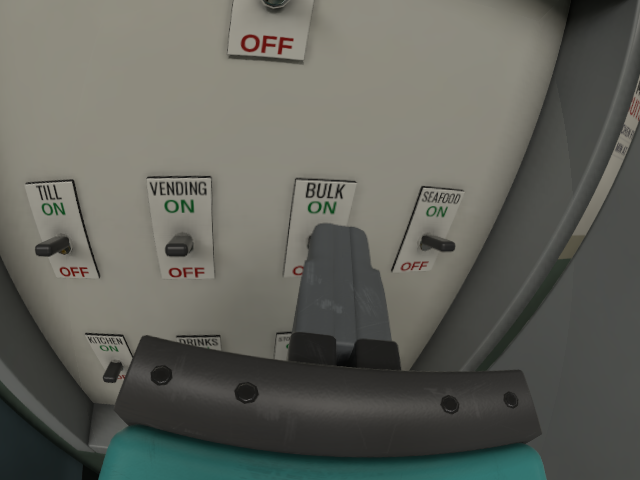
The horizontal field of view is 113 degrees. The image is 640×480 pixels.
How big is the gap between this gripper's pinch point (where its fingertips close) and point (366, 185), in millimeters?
93

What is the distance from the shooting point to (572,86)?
0.547ft

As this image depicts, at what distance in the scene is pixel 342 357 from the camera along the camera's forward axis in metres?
0.082

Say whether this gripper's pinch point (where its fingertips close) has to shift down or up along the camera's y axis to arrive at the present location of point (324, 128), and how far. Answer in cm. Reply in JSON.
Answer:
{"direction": "up", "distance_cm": 7.3}

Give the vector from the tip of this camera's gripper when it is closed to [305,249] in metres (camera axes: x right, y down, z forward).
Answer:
(-0.015, -0.002, 0.094)

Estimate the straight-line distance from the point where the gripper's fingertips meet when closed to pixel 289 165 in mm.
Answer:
81

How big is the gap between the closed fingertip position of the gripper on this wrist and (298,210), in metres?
0.081

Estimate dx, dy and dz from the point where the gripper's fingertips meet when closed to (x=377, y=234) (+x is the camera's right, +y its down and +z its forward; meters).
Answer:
(0.038, -0.013, 0.105)

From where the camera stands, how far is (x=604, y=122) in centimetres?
14.7

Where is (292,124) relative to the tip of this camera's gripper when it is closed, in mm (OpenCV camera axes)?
(-20, -73, 42)

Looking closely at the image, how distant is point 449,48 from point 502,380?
0.592 ft

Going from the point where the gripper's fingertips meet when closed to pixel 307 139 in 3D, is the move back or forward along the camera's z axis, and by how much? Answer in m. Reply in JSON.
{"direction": "forward", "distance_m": 0.049}

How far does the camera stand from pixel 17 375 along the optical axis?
168 mm

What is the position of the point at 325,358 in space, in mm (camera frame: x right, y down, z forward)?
(1, 28, 72)

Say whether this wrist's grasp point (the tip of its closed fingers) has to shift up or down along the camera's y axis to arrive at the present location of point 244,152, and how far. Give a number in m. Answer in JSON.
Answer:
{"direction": "up", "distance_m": 0.059}

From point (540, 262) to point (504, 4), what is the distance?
191 millimetres

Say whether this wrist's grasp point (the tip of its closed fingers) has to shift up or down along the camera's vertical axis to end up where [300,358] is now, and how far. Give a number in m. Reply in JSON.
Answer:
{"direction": "down", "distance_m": 0.018}

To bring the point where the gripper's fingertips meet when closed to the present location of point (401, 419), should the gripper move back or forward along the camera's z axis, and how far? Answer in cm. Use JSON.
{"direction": "back", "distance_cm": 7.4}

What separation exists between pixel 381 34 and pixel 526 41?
113 millimetres

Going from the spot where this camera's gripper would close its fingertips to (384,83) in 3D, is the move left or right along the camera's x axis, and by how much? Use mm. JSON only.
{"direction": "right", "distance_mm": 32}
